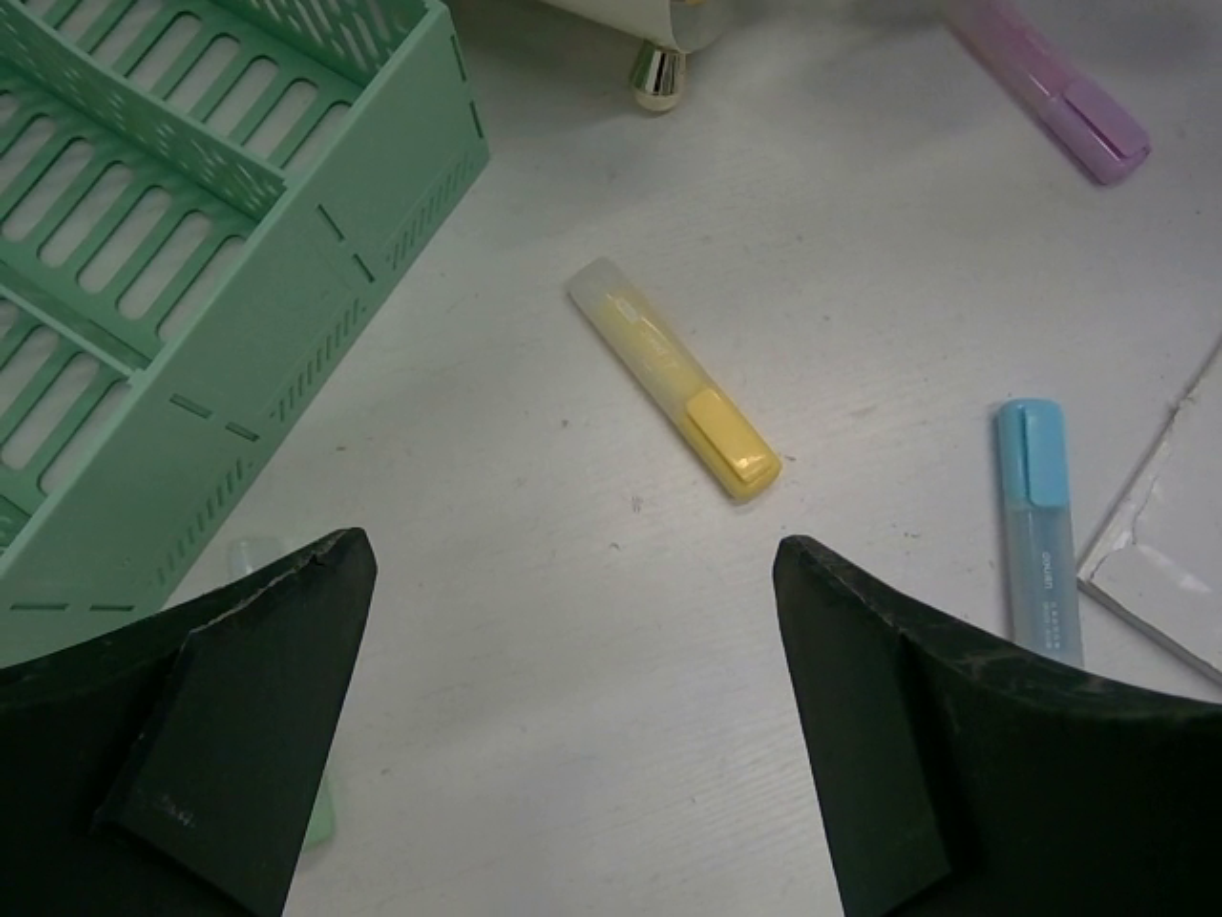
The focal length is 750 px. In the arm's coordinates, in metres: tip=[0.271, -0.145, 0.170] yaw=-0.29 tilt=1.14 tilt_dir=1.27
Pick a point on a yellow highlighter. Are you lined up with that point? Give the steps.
Yellow highlighter: pixel (674, 405)
Spot straight below the gripper: (586, 604)
Gap right in the image ≈ 0.036 m
Gap up in the image ≈ 0.079 m
Image right, in the arm's axes = (cos(yaw), sin(yaw)) = (cos(-0.29), sin(-0.29)) = (0.958, -0.286)
Image up, in the arm's axes = (-sin(yaw), cos(yaw)) = (0.286, 0.958)
Move = gap right · image right + gap up · image up = 0.036 · (0.958, -0.286) + 0.079 · (0.286, 0.958) = (0.057, 0.065) m
New position = tip + move = (0.271, -0.145) + (0.057, 0.065) = (0.328, -0.080) m
Distance to move = √(0.057² + 0.065²) = 0.086 m
Lined up (within 0.02 m)? 0.086 ≥ 0.02, so no
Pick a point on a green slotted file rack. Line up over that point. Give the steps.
Green slotted file rack: pixel (172, 249)
Spot straight below the gripper: (586, 604)
Gap right in the image ≈ -0.187 m
Gap up in the image ≈ 0.157 m
Image right, in the arm's axes = (cos(yaw), sin(yaw)) = (cos(-0.29), sin(-0.29)) = (0.958, -0.286)
Image up, in the arm's axes = (-sin(yaw), cos(yaw)) = (0.286, 0.958)
Move = gap right · image right + gap up · image up = -0.187 · (0.958, -0.286) + 0.157 · (0.286, 0.958) = (-0.134, 0.204) m
New position = tip + move = (0.271, -0.145) + (-0.134, 0.204) = (0.137, 0.059) m
Distance to move = √((-0.134)² + 0.204²) = 0.244 m
Lined up before moving (within 0.02 m)? 0.244 ≥ 0.02, so no
